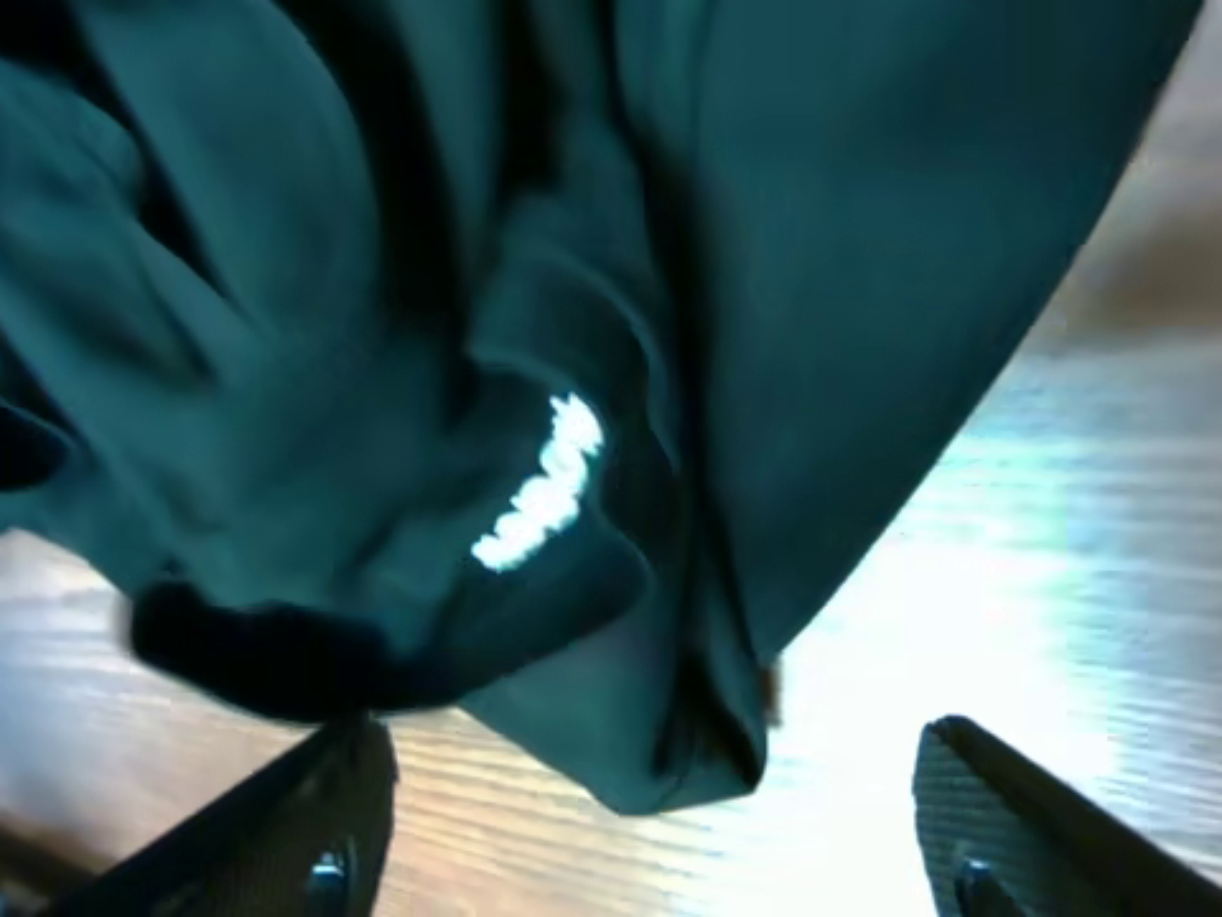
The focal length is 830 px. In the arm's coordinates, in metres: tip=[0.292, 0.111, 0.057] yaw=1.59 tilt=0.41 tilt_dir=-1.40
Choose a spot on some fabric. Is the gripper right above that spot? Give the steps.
Fabric: pixel (283, 245)
Going straight down, the gripper lands at: (791, 506)
Error right in the image ≈ -0.064 m
Error up in the image ≈ 0.047 m
Image right, in the arm's axes = (cos(yaw), sin(yaw)) = (cos(1.59), sin(1.59)) = (-0.019, 1.000)
Image up, in the arm's axes = (-sin(yaw), cos(yaw)) = (-1.000, -0.019)
Move = error right · image right + error up · image up = -0.064 · (-0.019, 1.000) + 0.047 · (-1.000, -0.019) = (-0.046, -0.065) m
Goal = tip + move = (0.292, 0.111) + (-0.046, -0.065) = (0.246, 0.046) m
Length of the move = √((-0.046)² + (-0.065)²) = 0.080 m
Lined up (within 0.02 m)? 0.080 ≥ 0.02, so no
